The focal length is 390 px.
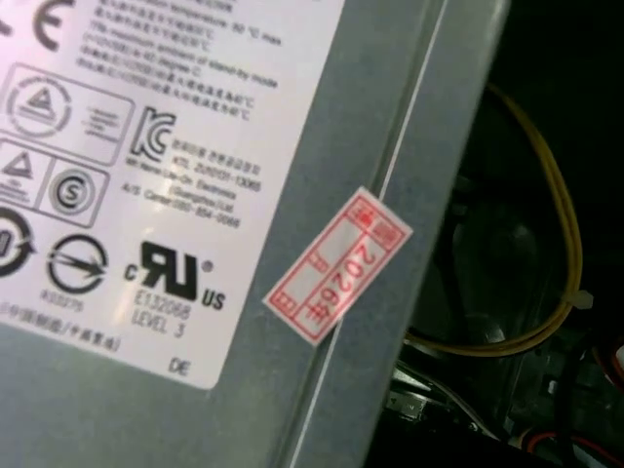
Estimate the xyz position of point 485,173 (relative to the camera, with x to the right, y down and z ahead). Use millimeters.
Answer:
(82, -31, 182)

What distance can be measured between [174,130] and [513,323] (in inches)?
7.79

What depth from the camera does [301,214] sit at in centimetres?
3.9

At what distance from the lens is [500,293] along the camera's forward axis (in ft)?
0.633

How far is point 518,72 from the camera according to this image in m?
0.099

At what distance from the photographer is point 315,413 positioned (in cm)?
3.8

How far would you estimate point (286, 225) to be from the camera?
3.8 centimetres

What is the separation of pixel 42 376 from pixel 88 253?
13 mm

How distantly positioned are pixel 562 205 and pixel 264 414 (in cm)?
10.5

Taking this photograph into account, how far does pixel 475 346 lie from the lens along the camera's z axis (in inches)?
5.37

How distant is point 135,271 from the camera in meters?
0.038

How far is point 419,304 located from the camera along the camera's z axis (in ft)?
0.623

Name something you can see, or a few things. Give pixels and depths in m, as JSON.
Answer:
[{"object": "labelled power supply", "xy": [145, 145], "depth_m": 0.039}]

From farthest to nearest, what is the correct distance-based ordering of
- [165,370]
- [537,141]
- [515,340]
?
[515,340], [537,141], [165,370]

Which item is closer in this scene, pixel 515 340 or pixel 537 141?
pixel 537 141

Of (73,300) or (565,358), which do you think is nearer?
(73,300)

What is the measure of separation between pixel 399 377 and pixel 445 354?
26 millimetres

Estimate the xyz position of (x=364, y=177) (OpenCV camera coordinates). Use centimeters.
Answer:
(0.5, -0.6, 3.9)
